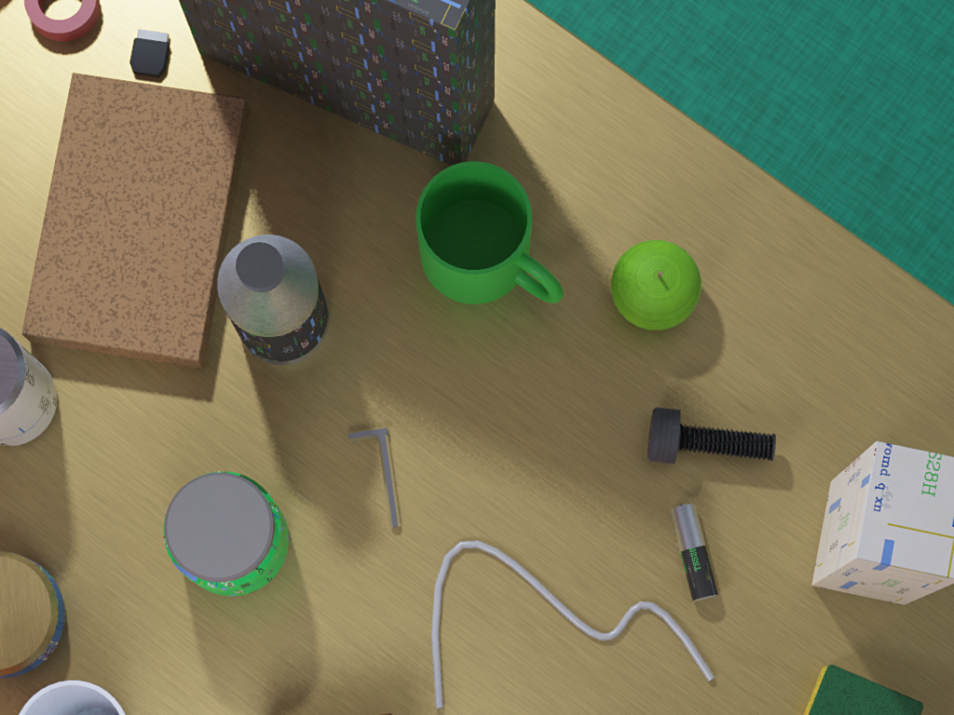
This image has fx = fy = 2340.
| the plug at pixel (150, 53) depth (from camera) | 5.5 ft. |
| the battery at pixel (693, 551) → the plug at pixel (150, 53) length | 1.7 ft. |
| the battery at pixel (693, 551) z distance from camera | 5.3 ft. |
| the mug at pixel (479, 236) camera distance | 5.5 ft. |
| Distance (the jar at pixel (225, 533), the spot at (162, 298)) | 0.6 ft. |
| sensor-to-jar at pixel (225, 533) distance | 5.0 ft. |
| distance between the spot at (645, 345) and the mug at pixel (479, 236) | 0.5 ft. |
